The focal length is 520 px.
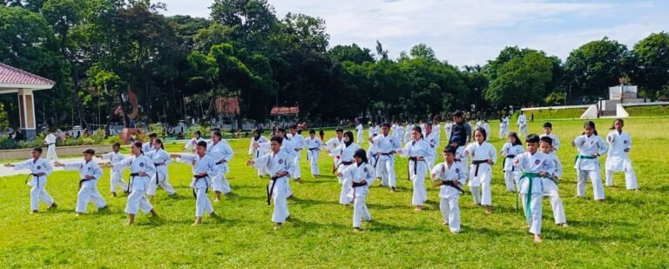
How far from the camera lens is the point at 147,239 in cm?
870

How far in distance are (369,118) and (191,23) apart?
92.3ft

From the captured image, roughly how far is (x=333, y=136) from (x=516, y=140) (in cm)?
2968

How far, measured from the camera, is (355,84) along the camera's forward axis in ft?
216

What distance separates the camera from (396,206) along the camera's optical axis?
10.9 metres

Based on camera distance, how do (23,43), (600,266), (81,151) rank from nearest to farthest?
1. (600,266)
2. (81,151)
3. (23,43)

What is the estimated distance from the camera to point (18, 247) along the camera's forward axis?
8445 millimetres

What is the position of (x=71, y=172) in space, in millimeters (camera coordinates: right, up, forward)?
(-9975, -1456, 19688)

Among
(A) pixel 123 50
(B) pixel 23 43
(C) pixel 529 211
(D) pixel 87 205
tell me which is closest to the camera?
(C) pixel 529 211

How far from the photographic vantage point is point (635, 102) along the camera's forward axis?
61906 millimetres

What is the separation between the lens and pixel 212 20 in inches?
2579

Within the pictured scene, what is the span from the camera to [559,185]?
12.9 meters

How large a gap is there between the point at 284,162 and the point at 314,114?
181 ft

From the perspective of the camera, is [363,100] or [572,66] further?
[572,66]

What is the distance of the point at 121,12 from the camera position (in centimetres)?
4316

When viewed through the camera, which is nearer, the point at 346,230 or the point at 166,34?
the point at 346,230

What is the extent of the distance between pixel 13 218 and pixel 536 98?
239ft

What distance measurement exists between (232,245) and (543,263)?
4.58 meters

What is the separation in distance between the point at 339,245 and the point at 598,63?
80051mm

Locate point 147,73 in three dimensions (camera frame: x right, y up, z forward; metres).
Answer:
(-16.98, 5.54, 47.09)

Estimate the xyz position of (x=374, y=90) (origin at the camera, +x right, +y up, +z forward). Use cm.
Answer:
(512, 574, 6694)

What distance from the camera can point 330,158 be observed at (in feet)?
72.5

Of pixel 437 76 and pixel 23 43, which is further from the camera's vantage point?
pixel 437 76
